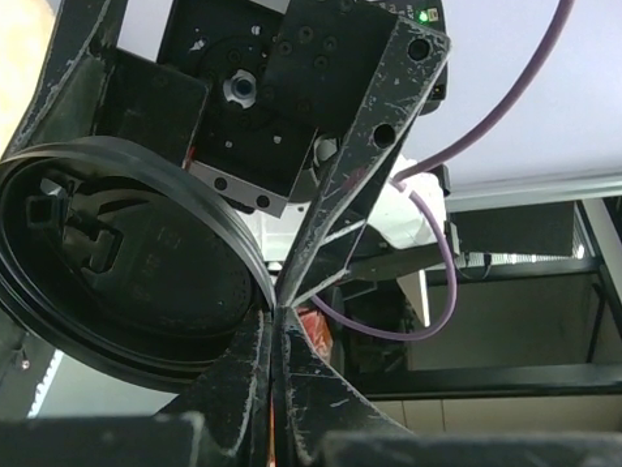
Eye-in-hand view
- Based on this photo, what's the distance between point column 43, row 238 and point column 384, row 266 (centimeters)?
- approx 43.5 cm
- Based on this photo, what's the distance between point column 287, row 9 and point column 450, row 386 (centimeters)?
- approx 483.9 cm
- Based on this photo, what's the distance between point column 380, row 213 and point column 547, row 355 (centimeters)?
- approx 510.6 cm
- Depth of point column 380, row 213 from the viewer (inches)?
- Maybe 19.1 in.
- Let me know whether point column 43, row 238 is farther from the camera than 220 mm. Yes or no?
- no
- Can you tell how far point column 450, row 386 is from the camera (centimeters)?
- It's roughly 471.7 cm from the lens.
